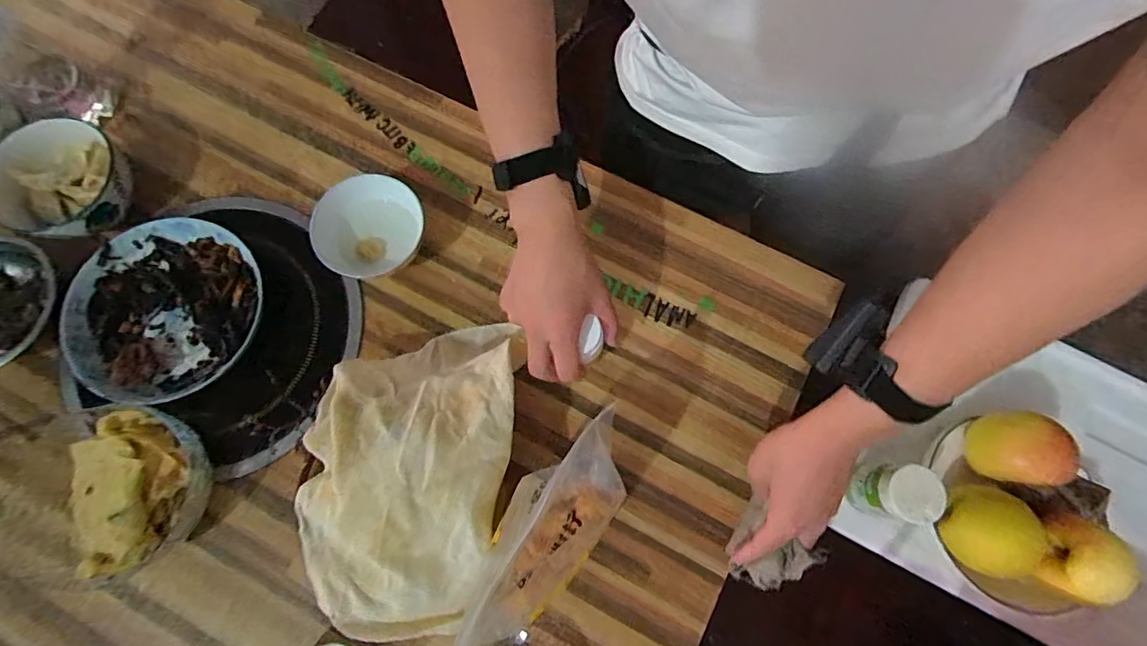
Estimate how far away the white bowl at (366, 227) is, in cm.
55.8
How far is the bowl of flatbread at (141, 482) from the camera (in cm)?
49.4
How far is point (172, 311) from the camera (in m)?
0.53
